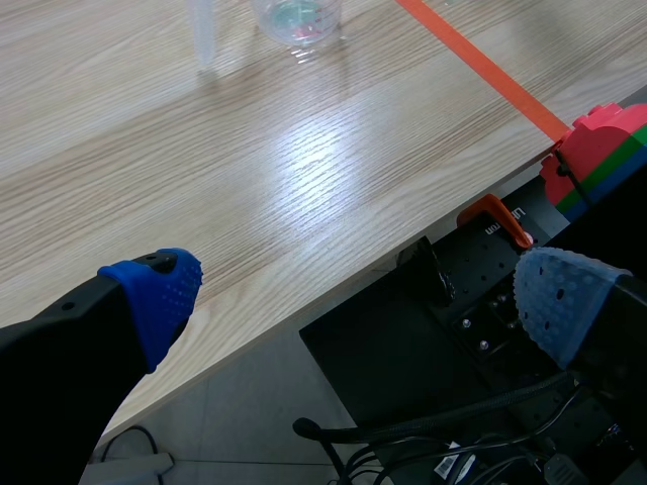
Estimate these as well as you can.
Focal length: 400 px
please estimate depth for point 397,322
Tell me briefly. Along the camera's viewing axis, point 397,322 is 18.8 in out.
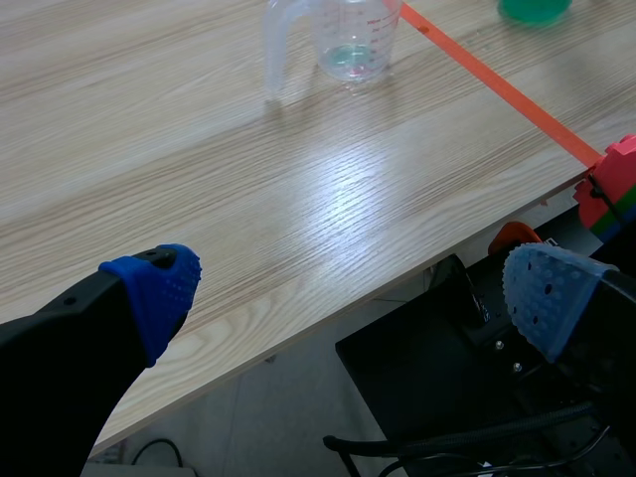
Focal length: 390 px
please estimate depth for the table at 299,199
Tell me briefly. Along the camera's viewing axis, the table at 299,199 is 12.4 in out.
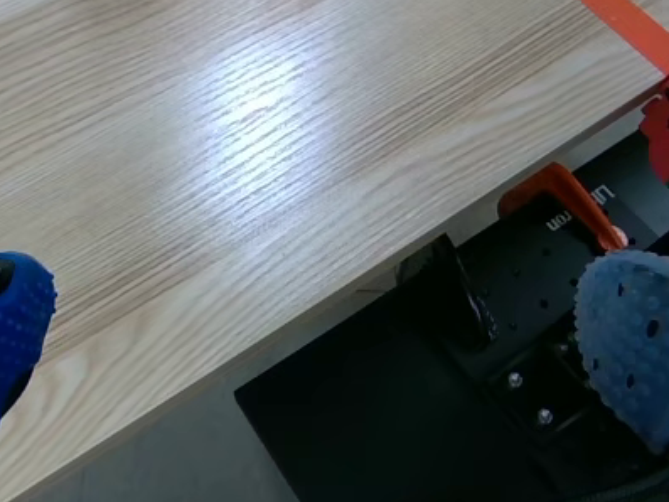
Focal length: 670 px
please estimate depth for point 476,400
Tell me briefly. Along the camera's viewing axis, point 476,400 is 18.6 in out.
